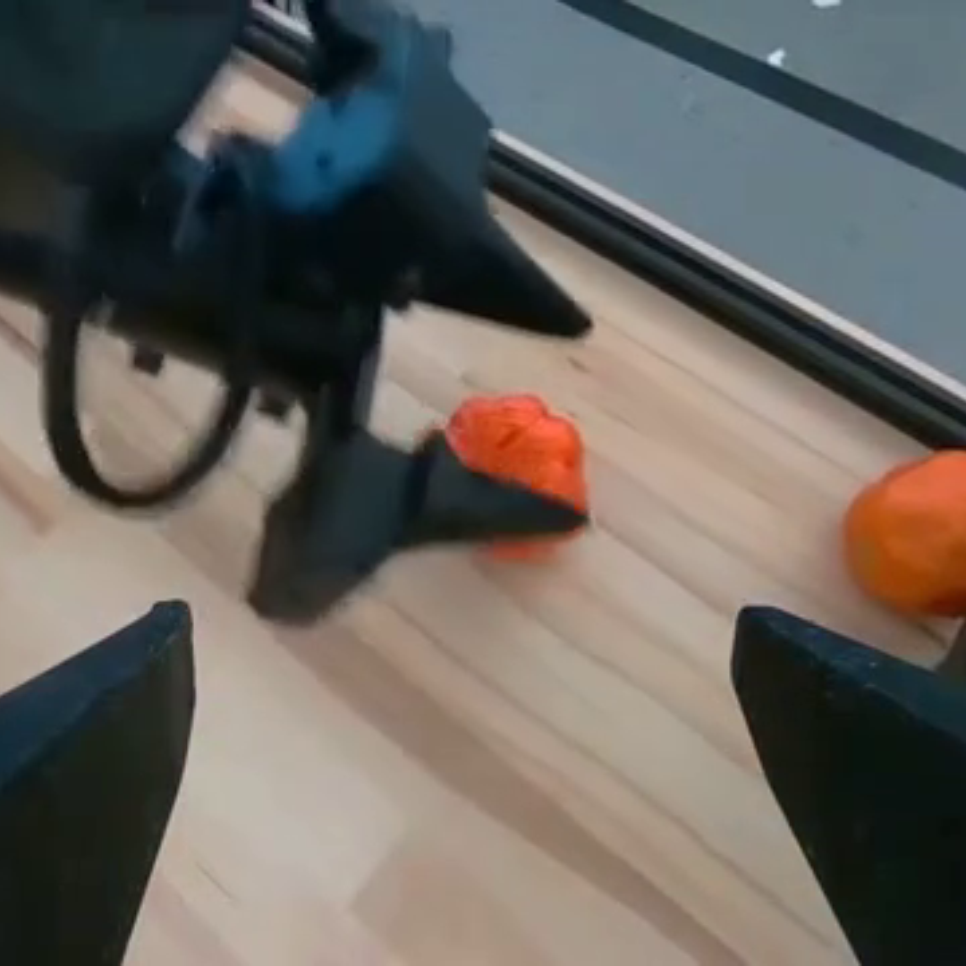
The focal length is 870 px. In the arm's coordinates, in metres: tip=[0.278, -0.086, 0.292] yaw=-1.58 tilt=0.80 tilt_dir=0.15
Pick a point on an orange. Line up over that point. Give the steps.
Orange: at (948, 527)
Going straight down, the gripper lands at: (529, 814)
Error right in the picture ~ 0.174 m
Error up in the picture ~ 0.104 m
Picture right, in the arm's axes = (cos(yaw), sin(yaw)) = (cos(-1.58), sin(-1.58)) = (-0.009, -1.000)
Picture up, in the arm's axes = (-sin(yaw), cos(yaw)) = (1.000, -0.009)
Move = error right * picture right + error up * picture up = 0.174 * (-0.009, -1.000) + 0.104 * (1.000, -0.009) = (0.102, -0.175) m
Target = tip + move = (0.278, -0.086) + (0.102, -0.175) = (0.380, -0.261) m
Distance to move = sqrt(0.102**2 + (-0.175)**2) = 0.203 m
Lined up already (within 0.02 m)? 0.203 >= 0.02, so no
